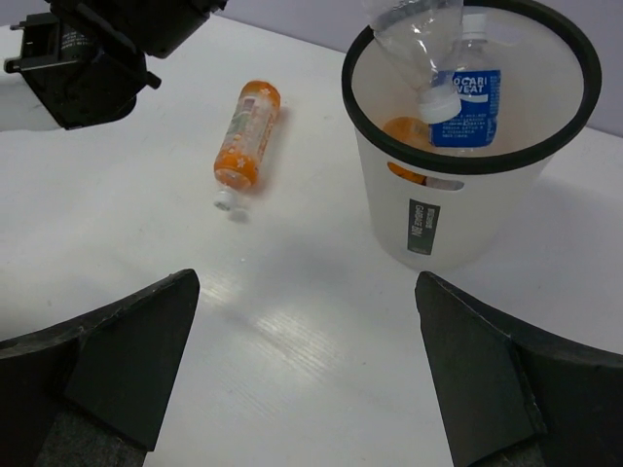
Counting the short orange bottle near 240,155 and the blue label near 472,128, how many lie further left in the image than the blue label near 472,128: one or none?
one
Towing the blue label near 472,128 and the short orange bottle near 240,155 away from the lens together, is the blue label near 472,128 the trailing one?
yes
To push the blue label near 472,128 off the nearer of the photo's left and right edges, which side of it do I poke, right or left?
left
If the short orange bottle near 240,155 were put where the blue label near 472,128 is and the blue label near 472,128 where the short orange bottle near 240,155 is, would the blue label near 472,128 be moving toward the camera?
no
